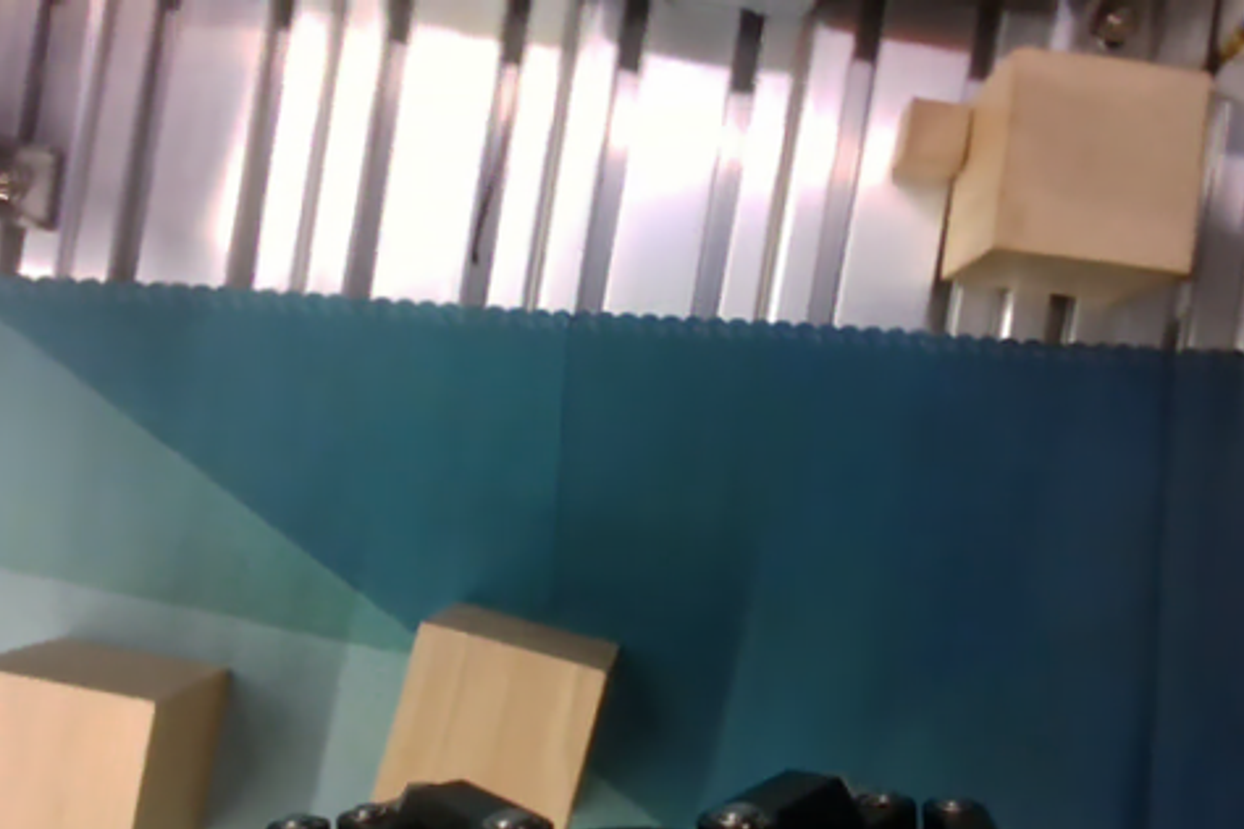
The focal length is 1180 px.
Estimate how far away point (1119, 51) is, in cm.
40.5
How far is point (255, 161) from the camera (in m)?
0.41
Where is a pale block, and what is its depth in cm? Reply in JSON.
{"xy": [1077, 187], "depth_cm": 34.6}
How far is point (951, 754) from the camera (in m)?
0.41
